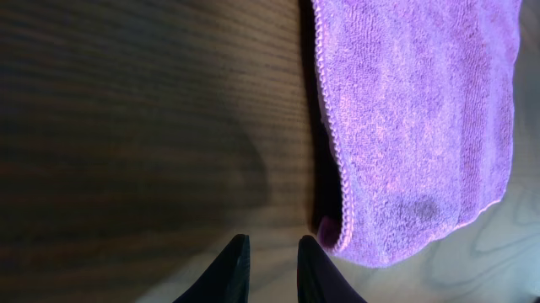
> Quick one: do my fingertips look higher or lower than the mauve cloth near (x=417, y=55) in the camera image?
Lower
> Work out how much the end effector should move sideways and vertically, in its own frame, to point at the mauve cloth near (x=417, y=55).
0.093m right, then 0.051m up
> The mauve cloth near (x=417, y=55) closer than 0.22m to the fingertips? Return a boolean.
True
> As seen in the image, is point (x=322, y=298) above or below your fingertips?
Below
